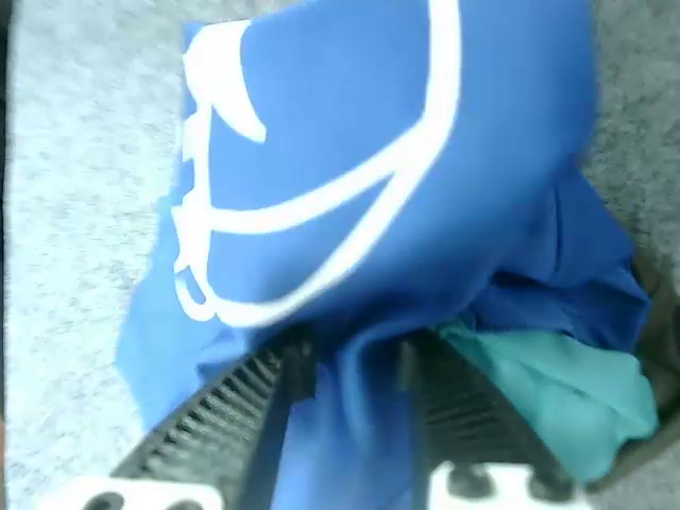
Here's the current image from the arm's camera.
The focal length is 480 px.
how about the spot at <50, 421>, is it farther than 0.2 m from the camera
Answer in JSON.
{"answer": true}
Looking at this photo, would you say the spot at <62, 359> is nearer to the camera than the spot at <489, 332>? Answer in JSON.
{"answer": false}
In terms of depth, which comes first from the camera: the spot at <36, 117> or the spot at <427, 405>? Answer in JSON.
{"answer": "spot at <427, 405>"}
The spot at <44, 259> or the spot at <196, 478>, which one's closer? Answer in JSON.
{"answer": "spot at <196, 478>"}
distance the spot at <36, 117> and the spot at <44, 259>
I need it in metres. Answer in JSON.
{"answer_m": 0.093}
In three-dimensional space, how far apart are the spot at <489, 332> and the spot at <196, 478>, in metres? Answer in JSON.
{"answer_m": 0.099}
